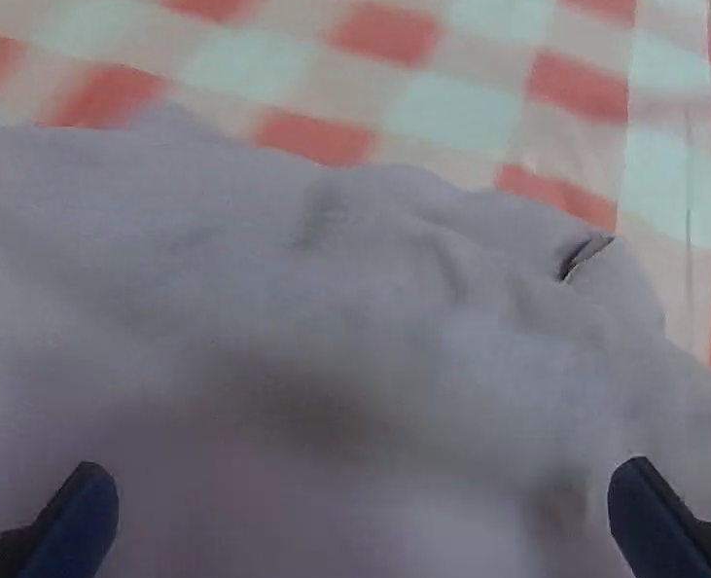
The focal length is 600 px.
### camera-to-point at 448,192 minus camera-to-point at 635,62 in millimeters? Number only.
-50

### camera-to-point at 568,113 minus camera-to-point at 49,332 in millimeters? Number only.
63

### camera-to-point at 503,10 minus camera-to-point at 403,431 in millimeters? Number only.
109

